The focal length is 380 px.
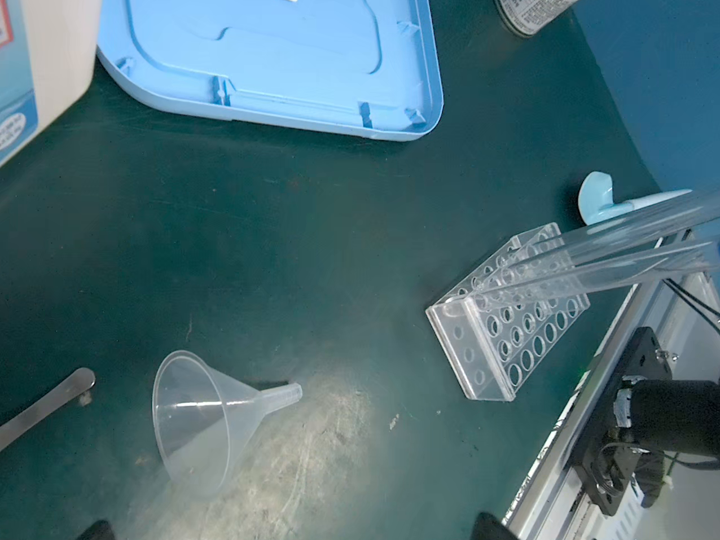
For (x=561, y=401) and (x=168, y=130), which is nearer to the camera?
(x=168, y=130)

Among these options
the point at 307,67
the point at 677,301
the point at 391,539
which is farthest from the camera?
the point at 677,301

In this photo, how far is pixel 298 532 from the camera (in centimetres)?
20.1

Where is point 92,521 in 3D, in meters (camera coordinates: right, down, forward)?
(-0.120, 0.106, 0.142)

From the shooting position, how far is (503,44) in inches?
16.67

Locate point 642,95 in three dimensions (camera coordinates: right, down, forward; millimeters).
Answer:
(326, -188, 552)

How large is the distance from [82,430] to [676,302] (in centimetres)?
65.6

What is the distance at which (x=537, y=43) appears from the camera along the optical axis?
0.463 m

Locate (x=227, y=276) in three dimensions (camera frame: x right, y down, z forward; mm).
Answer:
(-76, 4, 205)

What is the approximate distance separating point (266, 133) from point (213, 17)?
66 mm

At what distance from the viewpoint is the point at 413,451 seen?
0.263 metres

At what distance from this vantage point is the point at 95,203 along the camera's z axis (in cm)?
17.1

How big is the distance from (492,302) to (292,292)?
0.142m

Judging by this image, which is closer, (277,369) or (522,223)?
(277,369)

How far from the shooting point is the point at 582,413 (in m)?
0.391

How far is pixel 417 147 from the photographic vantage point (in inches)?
12.71

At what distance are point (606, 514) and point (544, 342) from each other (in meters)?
0.187

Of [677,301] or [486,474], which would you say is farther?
[677,301]

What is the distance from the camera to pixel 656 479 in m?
0.433

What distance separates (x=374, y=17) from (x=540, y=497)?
38.3cm

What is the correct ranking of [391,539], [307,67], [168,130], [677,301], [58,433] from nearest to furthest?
[58,433]
[168,130]
[391,539]
[307,67]
[677,301]

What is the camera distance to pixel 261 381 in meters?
0.205

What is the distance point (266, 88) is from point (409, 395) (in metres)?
0.211
